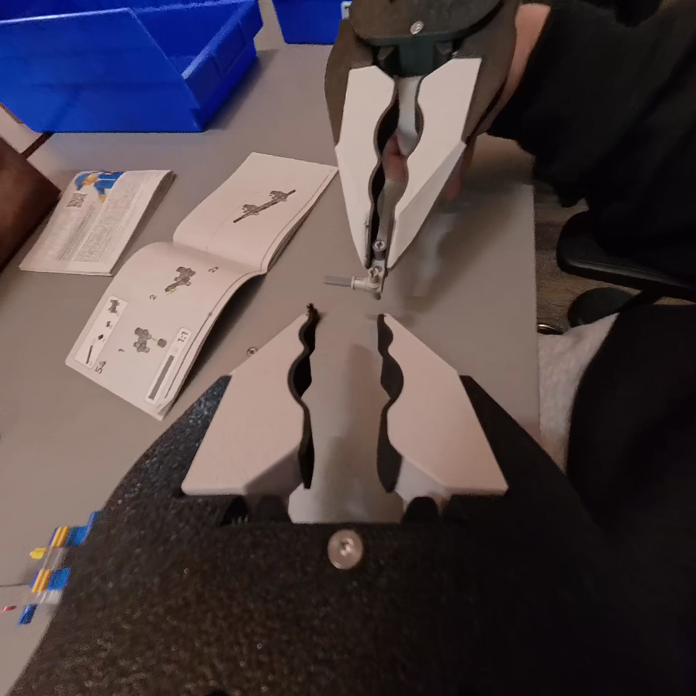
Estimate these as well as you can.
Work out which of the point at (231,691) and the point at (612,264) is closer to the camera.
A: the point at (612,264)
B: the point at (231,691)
B: the point at (231,691)
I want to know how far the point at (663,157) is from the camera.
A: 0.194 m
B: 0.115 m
A: 0.194 m
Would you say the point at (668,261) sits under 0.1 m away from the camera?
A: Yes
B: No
B: No
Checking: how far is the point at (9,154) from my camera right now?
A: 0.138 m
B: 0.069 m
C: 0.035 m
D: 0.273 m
D: 0.273 m
